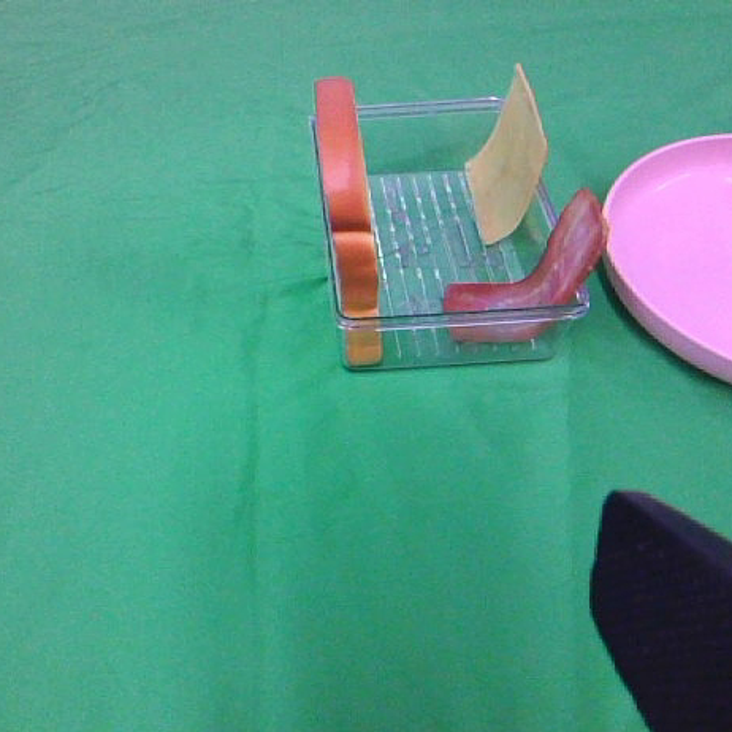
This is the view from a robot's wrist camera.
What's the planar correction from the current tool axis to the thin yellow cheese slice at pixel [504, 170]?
right by 0.146 m / up by 0.000 m
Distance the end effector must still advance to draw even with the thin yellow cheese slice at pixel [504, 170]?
0.398 m
